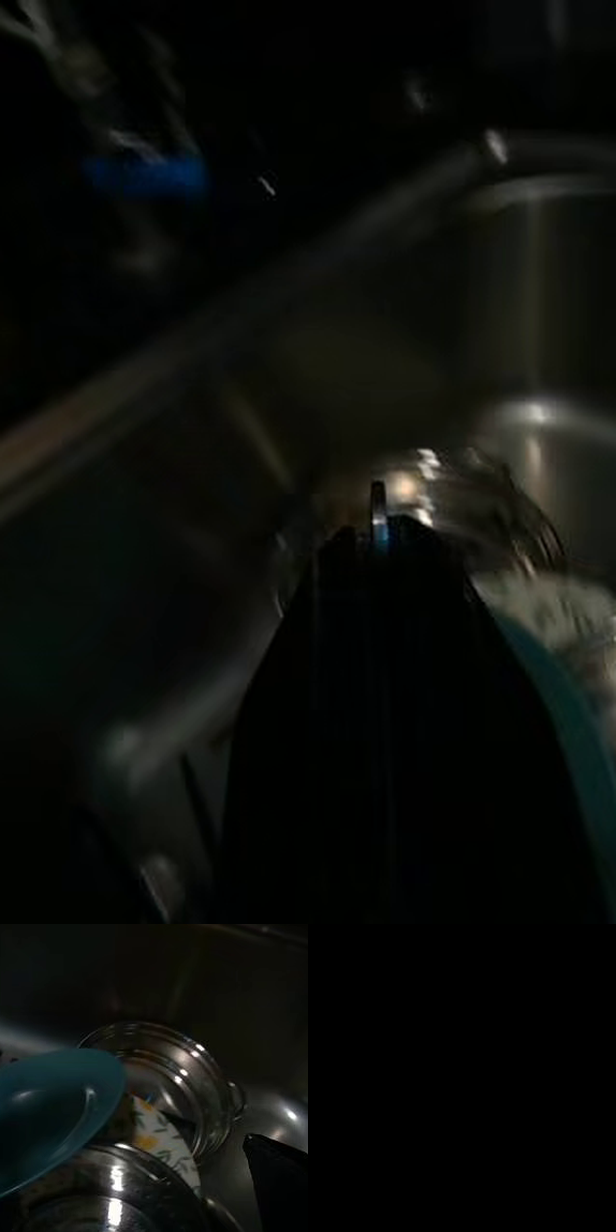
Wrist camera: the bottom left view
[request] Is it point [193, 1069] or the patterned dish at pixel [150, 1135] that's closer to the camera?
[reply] The patterned dish at pixel [150, 1135] is nearer.
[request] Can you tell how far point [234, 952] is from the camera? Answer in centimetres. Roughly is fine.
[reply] 44 cm from the camera.
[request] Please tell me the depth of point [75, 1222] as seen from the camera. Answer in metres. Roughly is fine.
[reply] Roughly 0.34 m from the viewpoint.
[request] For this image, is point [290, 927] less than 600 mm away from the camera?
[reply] yes
